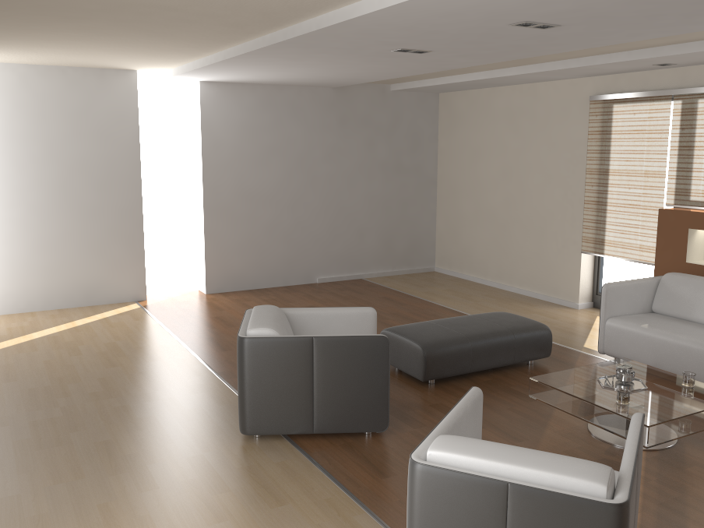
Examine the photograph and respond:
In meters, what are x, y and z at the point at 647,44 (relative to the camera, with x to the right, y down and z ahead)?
(2.36, -1.76, 5.49)

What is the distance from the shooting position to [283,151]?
8.57 m

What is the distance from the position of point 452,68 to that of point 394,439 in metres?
3.78

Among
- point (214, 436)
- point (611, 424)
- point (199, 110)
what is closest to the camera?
point (611, 424)

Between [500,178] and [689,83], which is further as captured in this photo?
[500,178]

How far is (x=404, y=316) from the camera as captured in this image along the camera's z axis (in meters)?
7.30

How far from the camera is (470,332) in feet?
17.6

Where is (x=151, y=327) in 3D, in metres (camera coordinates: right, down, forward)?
(-1.98, 0.63, 6.83)

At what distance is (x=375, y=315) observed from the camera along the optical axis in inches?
190

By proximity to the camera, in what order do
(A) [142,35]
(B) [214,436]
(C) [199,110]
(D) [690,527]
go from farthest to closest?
(C) [199,110]
(A) [142,35]
(B) [214,436]
(D) [690,527]

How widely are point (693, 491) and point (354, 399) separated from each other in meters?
1.89

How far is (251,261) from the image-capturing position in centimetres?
859

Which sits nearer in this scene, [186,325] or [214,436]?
[214,436]

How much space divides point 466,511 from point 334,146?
6.95 meters

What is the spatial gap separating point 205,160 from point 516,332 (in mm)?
4374

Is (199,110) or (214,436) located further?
(199,110)

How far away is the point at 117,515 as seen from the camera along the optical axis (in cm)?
337

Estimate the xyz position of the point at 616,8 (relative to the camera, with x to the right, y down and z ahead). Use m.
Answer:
(1.42, -1.37, 3.68)

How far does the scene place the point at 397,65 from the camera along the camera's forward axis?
636cm

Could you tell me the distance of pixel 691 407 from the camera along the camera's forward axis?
397cm

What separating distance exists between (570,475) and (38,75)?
6.79 meters

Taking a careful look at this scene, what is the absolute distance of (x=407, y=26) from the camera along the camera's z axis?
4.29 meters

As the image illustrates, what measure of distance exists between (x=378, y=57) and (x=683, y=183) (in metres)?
3.09
